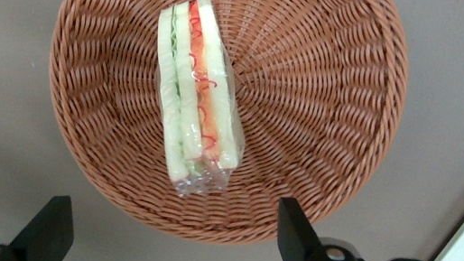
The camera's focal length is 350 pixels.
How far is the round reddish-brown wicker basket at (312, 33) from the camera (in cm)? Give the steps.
Physical size: about 28.9 cm
Opposite edges: (63, 133), (393, 4)
Apparent size = sqrt((393 - 63)^2 + (133 - 4)^2) = 354 px
Depth = focal length * physical size / apparent size = 350 * 28.9 / 354 = 28.6 cm
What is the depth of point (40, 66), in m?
0.352
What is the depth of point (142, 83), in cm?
33.4
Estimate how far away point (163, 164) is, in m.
0.359
